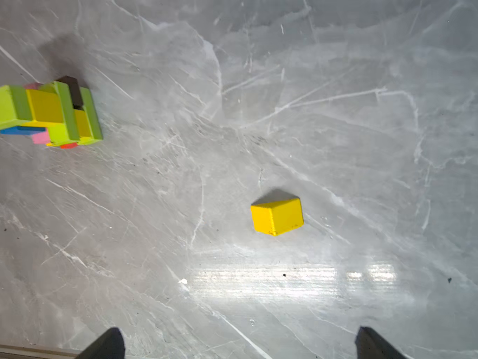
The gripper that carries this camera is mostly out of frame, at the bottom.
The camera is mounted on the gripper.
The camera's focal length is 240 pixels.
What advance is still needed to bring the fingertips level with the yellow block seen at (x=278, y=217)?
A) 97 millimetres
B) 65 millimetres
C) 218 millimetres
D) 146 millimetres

D

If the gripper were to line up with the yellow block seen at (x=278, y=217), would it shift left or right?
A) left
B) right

B

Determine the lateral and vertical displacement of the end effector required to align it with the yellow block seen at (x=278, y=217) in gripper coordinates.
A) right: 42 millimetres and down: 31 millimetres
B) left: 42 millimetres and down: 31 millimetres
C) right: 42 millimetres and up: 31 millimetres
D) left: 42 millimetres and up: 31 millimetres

A

